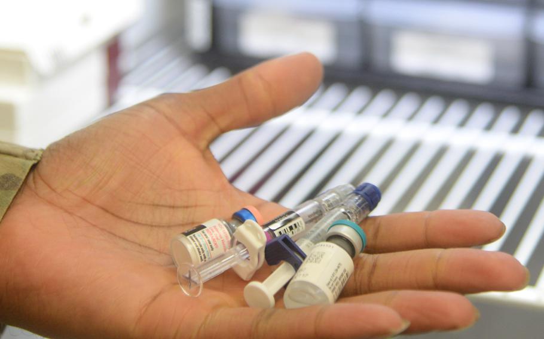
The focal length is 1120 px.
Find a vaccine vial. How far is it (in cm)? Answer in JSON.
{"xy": [210, 238], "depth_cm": 44.3}
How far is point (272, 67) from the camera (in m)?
0.501
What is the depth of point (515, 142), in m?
0.659
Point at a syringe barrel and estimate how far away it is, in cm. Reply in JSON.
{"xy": [306, 213], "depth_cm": 47.7}
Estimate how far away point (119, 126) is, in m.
0.489
